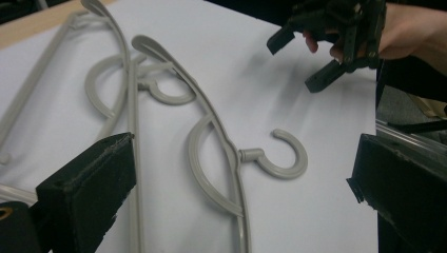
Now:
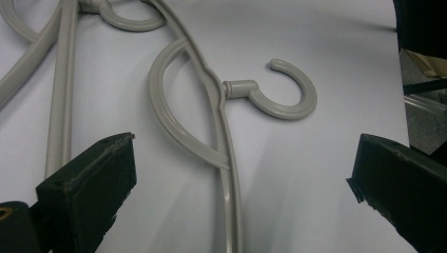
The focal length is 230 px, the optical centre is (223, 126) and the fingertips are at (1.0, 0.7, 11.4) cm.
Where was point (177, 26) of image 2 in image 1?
[205, 102]
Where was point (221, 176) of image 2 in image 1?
[237, 221]
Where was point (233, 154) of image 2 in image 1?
[246, 206]
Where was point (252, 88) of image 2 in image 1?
[260, 154]
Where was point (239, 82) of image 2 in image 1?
[250, 150]
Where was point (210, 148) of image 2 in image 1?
[230, 201]
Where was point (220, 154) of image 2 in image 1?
[237, 206]
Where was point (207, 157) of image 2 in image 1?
[228, 208]
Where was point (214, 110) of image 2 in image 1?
[233, 171]
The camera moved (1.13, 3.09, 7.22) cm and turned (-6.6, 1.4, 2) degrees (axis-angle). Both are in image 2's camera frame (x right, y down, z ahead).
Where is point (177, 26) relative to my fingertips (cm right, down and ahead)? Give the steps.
In image 1: (205, 102)
Lens distortion: small
Corrected for the turn = (205, 102) rotated by (6.6, -1.4, -2) degrees = (198, 75)
Disparity in y = 75 − 26 = 49 px
Pixels from centre = 75 − 126 = -51 px
Depth = (focal length × move down − pixels from centre × move ahead) ÷ disparity = (230 × 3.09 − (-51) × 7.22) ÷ 49 = (710.7 − (-368.22)) ÷ 49 = 1078.92 ÷ 49 = 22.0 cm
Right of the camera = (x − centre x) × depth ÷ focal length = (177 − 223) × 22.0 ÷ 230 = -4.4 cm
Down from the camera = (y − centre y) × depth ÷ focal length = (26 − 126) × 22.0 ÷ 230 = -9.6 cm
Offset = (right, down, depth) − fingertips = (-4.4, -9.6, 22.0) − (1.0, 0.7, 11.4) = (-5.4, -10.3, 10.6) cm
Between the fingers? no
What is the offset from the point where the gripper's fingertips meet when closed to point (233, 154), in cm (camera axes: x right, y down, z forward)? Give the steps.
In image 1: (246, 206)
Lens distortion: small
Corrected for the turn = (246, 206) rotated by (6.6, -1.4, -2) degrees = (242, 176)
Disparity in y = 176 − 154 = 22 px
Pixels from centre = 176 − 126 = 50 px
Depth = (focal length × move down − pixels from centre × move ahead) ÷ disparity = (230 × 3.09 − 50 × 7.22) ÷ 22 = (710.7 − 361) ÷ 22 = 349.7 ÷ 22 = 15.9 cm
Right of the camera = (x − centre x) × depth ÷ focal length = (233 − 223) × 15.9 ÷ 230 = 0.7 cm
Down from the camera = (y − centre y) × depth ÷ focal length = (154 − 126) × 15.9 ÷ 230 = 1.9 cm
Offset = (right, down, depth) − fingertips = (0.7, 1.9, 15.9) − (1.0, 0.7, 11.4) = (-0.3, 1.2, 4.5) cm
Between the fingers? no
